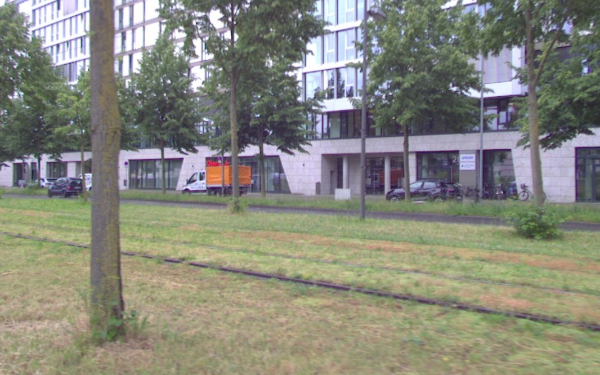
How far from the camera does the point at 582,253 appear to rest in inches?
383

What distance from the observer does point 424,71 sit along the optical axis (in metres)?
26.8

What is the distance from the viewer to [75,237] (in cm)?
1177

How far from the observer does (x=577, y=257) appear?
8892 millimetres

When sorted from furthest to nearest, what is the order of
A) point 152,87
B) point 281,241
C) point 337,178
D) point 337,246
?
point 337,178 > point 152,87 > point 281,241 > point 337,246

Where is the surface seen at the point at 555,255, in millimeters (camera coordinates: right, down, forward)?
(4045, 1035, 9059)

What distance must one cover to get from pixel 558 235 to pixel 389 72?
46.2ft

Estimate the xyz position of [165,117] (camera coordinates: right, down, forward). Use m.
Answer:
(-9.07, -4.62, 37.54)

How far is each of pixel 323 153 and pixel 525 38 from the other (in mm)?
33389

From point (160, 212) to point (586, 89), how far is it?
55.9ft

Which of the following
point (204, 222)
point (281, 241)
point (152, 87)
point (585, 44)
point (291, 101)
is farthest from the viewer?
point (152, 87)

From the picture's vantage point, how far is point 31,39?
32970 mm

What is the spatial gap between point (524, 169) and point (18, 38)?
106 feet

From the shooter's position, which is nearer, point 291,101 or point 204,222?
point 204,222

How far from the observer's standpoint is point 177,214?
18.9 m

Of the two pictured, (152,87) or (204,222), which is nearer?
(204,222)

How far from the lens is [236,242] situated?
35.4ft

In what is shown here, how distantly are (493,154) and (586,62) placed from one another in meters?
15.7

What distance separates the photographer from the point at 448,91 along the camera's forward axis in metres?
25.8

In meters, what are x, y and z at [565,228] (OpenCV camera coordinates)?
(6.02, 0.91, 12.97)

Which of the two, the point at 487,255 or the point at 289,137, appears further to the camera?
the point at 289,137

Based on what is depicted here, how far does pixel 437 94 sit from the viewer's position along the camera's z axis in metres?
25.4

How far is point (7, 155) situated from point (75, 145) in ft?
62.5
